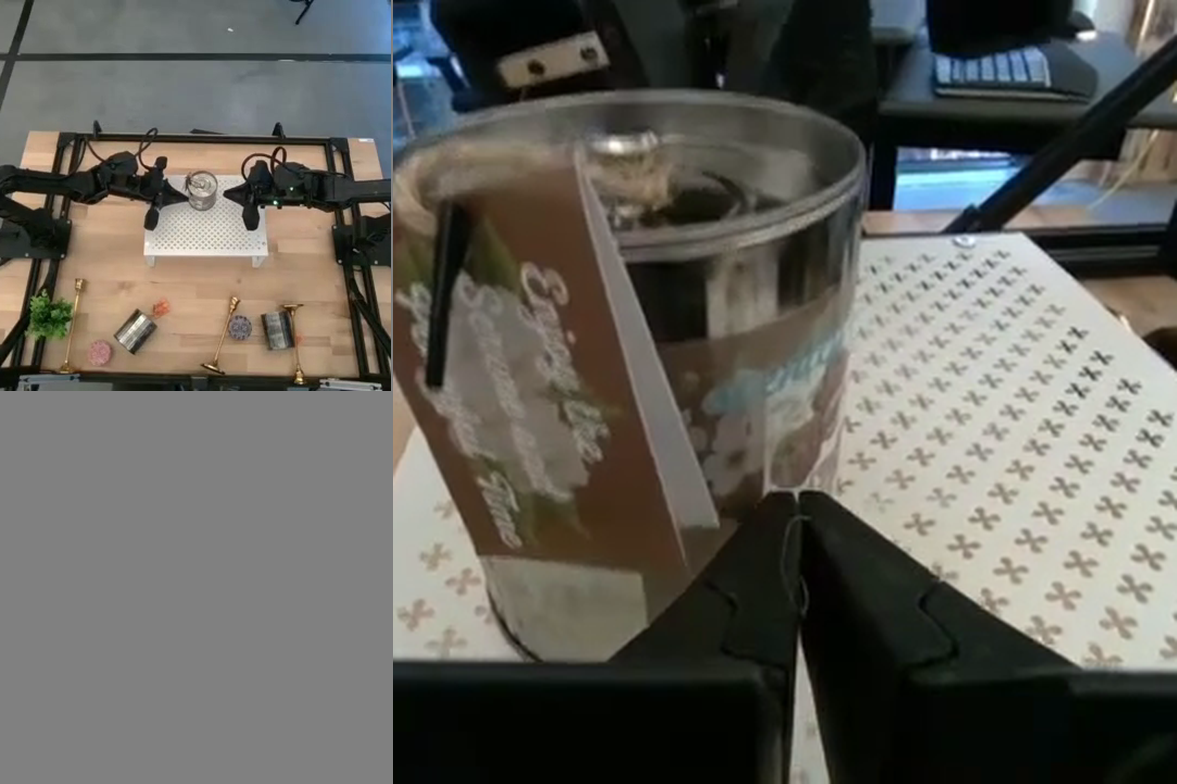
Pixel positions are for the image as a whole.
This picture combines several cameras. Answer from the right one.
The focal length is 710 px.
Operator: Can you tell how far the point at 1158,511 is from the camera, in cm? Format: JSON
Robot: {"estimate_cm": 18.1}
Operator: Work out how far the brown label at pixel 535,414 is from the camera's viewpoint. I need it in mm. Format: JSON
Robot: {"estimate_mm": 97}
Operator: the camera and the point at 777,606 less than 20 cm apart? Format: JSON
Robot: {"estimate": true}
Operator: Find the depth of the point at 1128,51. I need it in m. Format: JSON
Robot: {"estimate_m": 1.117}
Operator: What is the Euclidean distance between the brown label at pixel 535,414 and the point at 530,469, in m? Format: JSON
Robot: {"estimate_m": 0.010}
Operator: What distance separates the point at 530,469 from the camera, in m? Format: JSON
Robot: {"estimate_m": 0.102}
